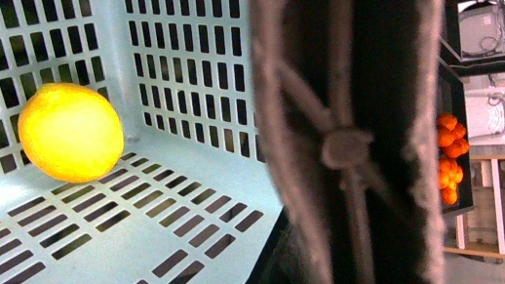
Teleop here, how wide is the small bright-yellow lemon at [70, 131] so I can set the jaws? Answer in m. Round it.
0.07 m
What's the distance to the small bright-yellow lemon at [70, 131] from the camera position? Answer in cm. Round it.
26 cm
